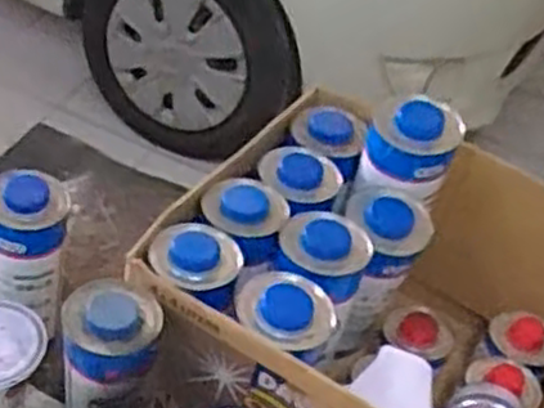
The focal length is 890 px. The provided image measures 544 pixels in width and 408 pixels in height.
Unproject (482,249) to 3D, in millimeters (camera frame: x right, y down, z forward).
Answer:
(220, 51, 1029)

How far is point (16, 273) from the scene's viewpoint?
858mm

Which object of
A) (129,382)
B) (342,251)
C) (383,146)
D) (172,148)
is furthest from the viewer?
(172,148)

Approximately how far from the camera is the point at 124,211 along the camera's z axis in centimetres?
117.3

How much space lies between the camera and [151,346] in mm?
734

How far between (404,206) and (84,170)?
0.51 m

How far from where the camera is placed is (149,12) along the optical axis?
2.36m

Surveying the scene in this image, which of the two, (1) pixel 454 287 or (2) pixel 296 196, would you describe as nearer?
(2) pixel 296 196

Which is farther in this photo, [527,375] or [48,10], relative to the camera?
[48,10]

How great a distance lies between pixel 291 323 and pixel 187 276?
0.10 m

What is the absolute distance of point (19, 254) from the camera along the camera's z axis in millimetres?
843

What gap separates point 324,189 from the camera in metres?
0.93

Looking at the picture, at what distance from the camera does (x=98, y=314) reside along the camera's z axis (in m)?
0.75

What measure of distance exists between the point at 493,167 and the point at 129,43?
1.61m

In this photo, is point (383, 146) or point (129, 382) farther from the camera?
point (383, 146)

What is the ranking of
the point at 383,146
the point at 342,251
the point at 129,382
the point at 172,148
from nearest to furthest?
the point at 129,382, the point at 342,251, the point at 383,146, the point at 172,148

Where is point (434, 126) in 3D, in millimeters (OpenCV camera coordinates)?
(153, -74, 938)

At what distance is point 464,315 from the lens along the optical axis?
108.5 cm

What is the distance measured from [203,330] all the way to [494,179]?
390mm

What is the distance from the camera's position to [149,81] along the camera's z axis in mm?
2392

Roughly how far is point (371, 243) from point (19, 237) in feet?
1.07

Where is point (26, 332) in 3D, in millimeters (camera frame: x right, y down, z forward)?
(-219, 115, 776)

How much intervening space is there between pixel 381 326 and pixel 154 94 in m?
1.50
